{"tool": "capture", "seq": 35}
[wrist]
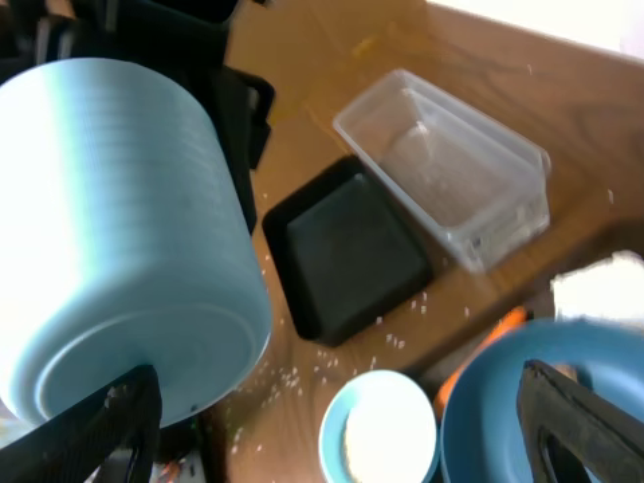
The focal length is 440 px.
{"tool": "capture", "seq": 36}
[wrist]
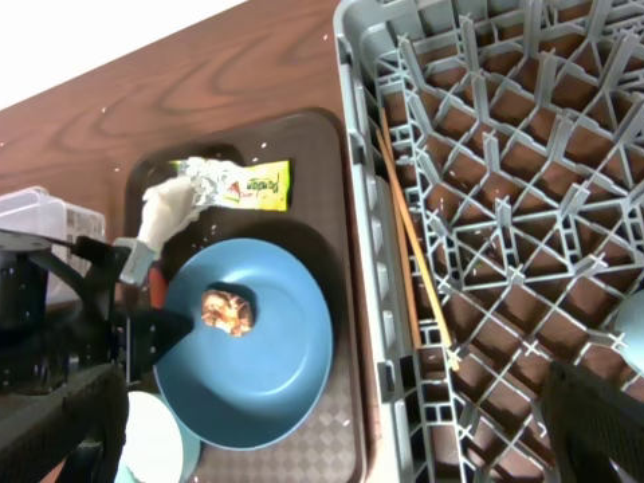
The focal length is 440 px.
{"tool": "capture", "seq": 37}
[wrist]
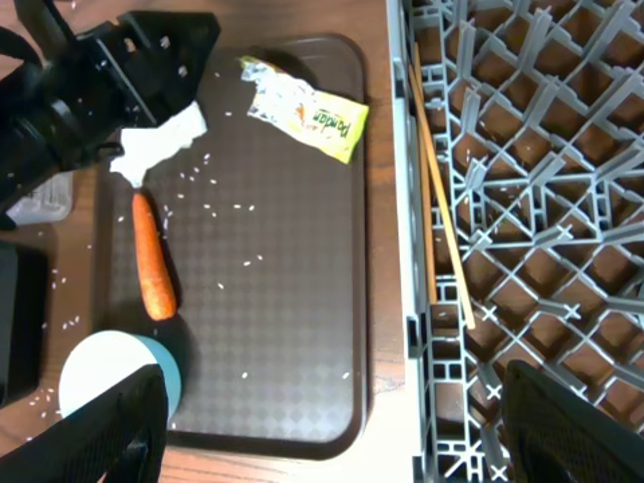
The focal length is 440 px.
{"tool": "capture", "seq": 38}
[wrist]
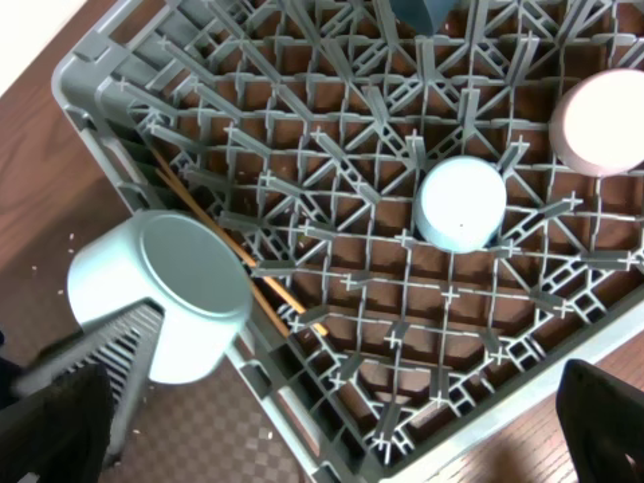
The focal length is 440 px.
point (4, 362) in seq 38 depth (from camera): 241 mm
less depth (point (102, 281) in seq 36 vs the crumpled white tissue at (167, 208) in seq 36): point (102, 281) in seq 36
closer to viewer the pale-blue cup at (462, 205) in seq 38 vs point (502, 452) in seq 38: the pale-blue cup at (462, 205) in seq 38
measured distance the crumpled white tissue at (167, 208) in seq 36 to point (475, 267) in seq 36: 363 mm
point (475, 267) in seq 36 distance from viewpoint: 392 mm
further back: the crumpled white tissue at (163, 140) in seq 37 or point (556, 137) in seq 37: the crumpled white tissue at (163, 140) in seq 37
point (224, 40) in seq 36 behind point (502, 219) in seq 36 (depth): 189 mm
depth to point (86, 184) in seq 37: 507 mm
